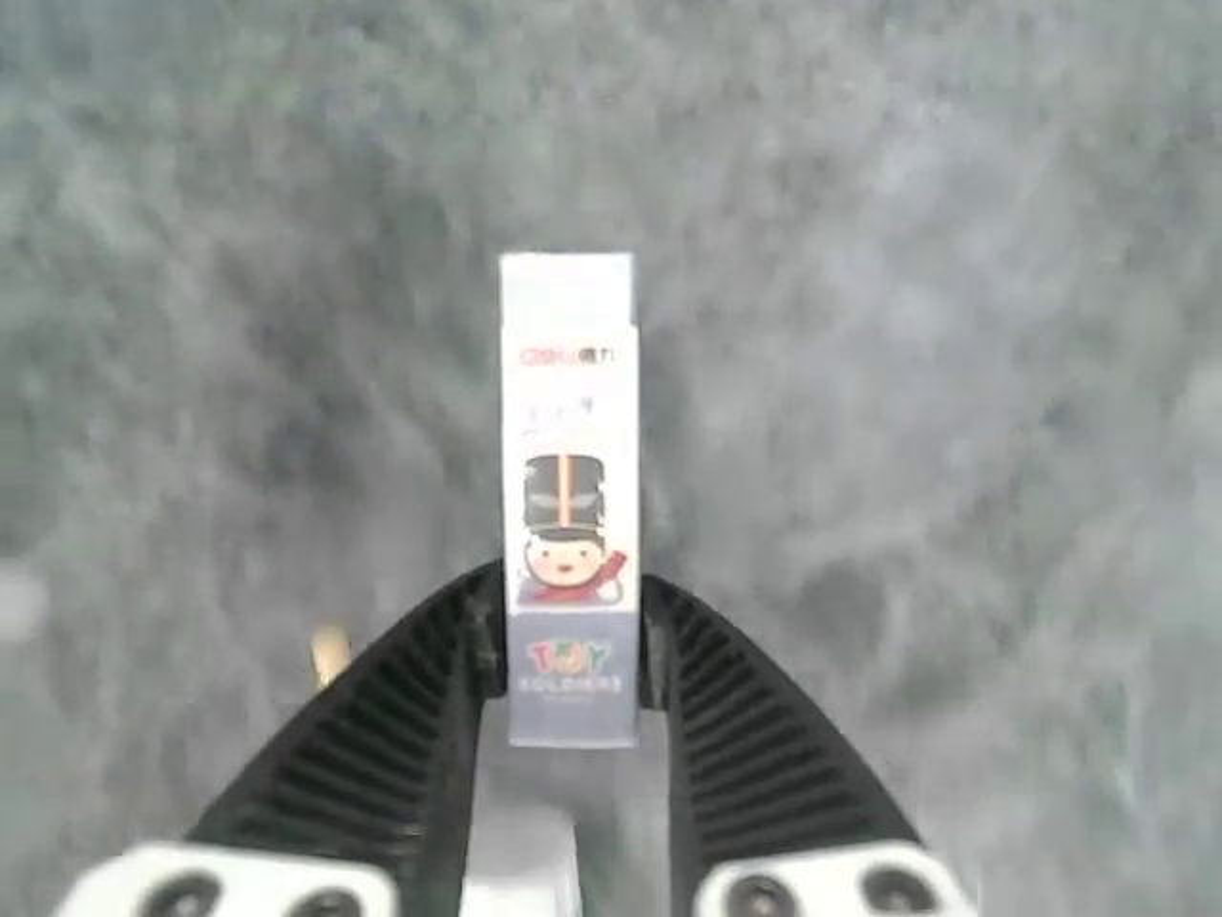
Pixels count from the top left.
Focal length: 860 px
Prompt: the eraser, width
Report lengths in metres. Use a full sentence.
Response: From the image, the width of the eraser is estimated at 0.018 meters.

